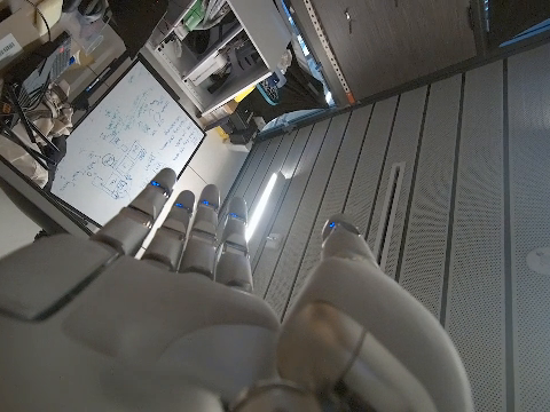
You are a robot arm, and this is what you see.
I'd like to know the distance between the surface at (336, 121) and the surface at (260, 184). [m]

0.89

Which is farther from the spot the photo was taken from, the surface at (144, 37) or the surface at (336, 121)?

surface at (336, 121)

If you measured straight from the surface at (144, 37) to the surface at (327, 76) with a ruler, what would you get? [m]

1.79

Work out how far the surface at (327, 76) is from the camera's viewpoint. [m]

2.21

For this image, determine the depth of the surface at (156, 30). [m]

1.99

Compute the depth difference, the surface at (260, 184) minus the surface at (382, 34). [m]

0.73

